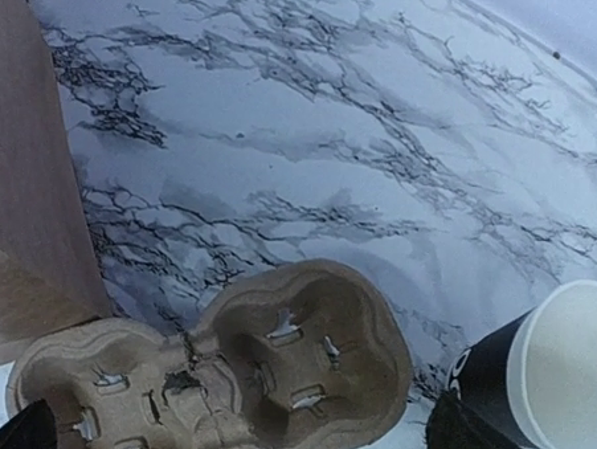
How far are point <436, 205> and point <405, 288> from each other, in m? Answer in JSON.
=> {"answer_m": 0.069}
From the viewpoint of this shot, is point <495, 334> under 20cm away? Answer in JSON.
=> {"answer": false}
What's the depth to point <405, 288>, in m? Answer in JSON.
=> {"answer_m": 0.301}
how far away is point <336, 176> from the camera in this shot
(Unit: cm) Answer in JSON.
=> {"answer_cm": 32.7}
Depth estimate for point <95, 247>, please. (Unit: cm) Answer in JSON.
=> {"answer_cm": 28.2}
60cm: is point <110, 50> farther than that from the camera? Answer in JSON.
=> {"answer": false}
